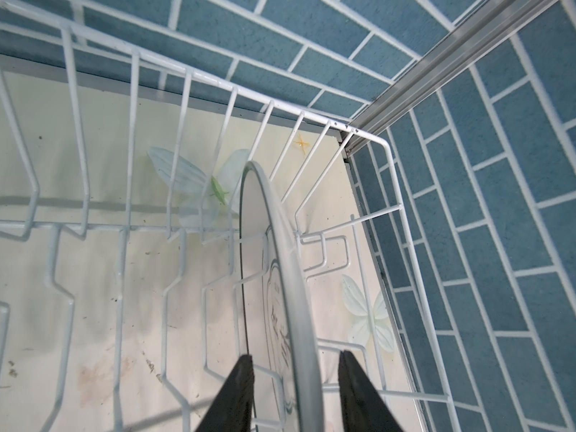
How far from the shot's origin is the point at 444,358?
340 mm

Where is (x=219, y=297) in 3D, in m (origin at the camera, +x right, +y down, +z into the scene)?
(-0.061, 0.069, 0.216)

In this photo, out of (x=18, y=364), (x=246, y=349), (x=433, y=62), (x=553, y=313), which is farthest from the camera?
(x=433, y=62)

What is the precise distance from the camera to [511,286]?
277 millimetres

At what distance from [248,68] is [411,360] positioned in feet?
1.50

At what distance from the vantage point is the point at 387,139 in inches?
15.98

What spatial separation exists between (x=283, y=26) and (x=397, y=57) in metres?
0.17

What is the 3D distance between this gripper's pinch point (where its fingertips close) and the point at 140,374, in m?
0.14

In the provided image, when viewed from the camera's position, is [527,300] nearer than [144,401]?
No

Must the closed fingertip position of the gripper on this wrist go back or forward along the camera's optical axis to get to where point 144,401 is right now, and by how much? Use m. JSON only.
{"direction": "forward", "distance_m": 0.074}

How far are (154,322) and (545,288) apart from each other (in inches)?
15.24

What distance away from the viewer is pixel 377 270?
0.42m

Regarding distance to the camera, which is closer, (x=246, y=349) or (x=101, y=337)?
(x=101, y=337)

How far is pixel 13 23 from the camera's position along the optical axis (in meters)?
0.19

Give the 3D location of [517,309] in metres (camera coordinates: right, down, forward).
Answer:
(0.267, 0.102, 0.273)

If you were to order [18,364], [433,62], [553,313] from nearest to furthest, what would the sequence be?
[18,364] < [553,313] < [433,62]

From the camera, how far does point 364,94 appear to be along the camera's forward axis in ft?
1.21

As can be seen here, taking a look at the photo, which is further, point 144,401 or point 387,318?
point 387,318

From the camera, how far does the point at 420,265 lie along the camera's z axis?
36.6cm

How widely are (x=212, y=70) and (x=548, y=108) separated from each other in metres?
0.35

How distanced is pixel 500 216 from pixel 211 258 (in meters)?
0.33

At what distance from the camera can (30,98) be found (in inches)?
7.55

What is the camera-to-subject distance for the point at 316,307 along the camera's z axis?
27.0cm

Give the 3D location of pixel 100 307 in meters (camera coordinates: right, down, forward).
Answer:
(-0.132, 0.061, 0.172)

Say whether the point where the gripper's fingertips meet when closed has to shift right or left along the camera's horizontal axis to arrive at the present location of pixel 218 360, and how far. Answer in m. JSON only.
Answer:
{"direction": "left", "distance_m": 0.059}

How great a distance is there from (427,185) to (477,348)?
213 mm

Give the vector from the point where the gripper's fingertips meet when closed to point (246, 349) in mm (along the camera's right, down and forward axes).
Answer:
(-38, 57, 121)
